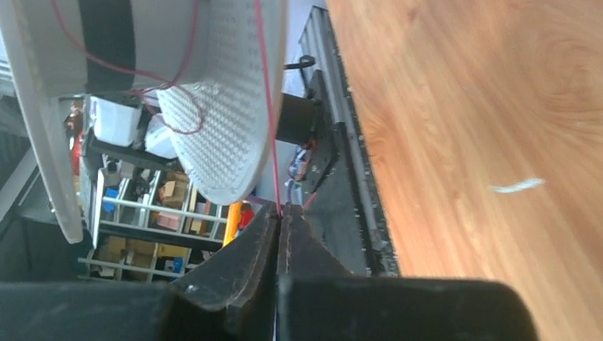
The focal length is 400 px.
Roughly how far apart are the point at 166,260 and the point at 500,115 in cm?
451.5

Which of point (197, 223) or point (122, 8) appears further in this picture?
point (197, 223)

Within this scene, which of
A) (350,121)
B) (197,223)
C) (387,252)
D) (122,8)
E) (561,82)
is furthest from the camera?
(197,223)

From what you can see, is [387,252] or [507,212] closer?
[507,212]

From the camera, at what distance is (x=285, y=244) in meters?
0.10

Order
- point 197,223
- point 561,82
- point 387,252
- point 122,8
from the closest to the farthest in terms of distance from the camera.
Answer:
1. point 122,8
2. point 561,82
3. point 387,252
4. point 197,223

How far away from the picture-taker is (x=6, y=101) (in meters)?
0.78

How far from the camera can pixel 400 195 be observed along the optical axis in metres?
0.31

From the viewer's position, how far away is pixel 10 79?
774 mm

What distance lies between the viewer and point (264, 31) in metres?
0.12

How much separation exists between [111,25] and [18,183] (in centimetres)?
514.1

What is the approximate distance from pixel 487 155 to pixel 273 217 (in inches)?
6.11

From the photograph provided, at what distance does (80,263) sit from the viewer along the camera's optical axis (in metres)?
4.29

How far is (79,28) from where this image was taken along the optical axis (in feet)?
0.46

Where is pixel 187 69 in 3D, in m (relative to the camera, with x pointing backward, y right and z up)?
(-0.165, -0.048, 0.042)

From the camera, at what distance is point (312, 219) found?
0.47 meters

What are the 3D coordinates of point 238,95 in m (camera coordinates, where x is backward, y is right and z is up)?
(-0.145, -0.023, 0.027)

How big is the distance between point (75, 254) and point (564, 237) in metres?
4.94

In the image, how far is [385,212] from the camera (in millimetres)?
324

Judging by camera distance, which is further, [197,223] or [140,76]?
[197,223]

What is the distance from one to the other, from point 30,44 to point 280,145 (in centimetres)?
60.5

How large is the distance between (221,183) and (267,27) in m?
0.08

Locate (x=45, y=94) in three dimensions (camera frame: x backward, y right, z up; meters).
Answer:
(-0.136, -0.090, 0.027)
